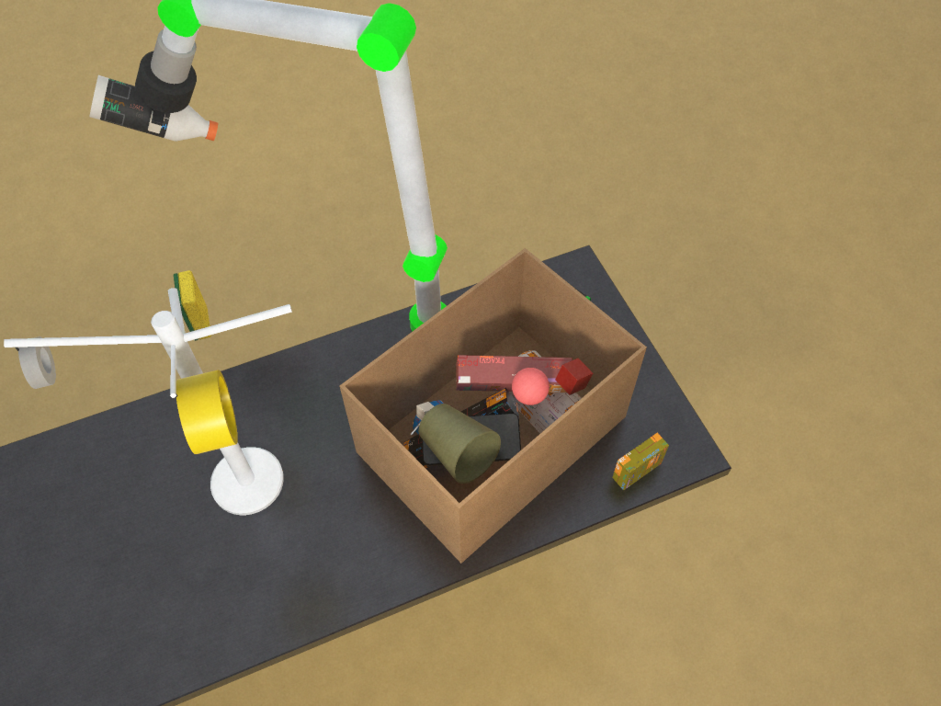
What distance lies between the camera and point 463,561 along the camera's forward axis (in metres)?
1.373

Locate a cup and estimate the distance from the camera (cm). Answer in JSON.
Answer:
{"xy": [454, 438], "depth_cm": 124.7}

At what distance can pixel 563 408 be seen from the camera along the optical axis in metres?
1.412

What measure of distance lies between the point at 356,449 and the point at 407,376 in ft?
0.529

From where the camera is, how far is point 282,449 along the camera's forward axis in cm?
147.9

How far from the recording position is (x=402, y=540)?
1392 mm

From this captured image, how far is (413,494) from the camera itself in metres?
1.341

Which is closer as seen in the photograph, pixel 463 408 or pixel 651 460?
pixel 651 460

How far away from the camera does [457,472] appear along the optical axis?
1.289m

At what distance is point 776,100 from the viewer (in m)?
2.986

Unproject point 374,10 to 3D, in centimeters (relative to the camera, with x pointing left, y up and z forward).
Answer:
(35.4, 126.1, 325.1)

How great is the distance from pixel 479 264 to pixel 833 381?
1042mm

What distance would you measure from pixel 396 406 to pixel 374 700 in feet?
2.799

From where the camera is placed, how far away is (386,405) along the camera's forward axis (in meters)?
1.429

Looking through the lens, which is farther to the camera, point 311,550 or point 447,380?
point 447,380

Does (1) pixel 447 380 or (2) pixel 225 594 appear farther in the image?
(1) pixel 447 380

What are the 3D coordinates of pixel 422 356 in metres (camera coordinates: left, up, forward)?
(0.077, -0.005, 1.404)

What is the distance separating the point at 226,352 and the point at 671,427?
1403 mm
